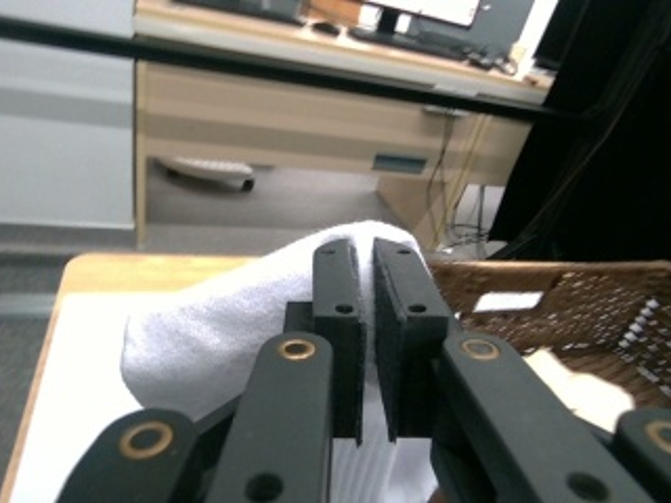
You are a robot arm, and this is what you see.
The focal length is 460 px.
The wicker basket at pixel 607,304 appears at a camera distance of 48 cm.
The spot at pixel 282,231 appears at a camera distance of 181 cm.
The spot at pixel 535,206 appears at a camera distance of 169 cm.
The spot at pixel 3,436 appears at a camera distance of 89 cm.
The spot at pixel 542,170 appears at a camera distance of 162 cm.
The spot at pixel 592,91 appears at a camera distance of 146 cm.
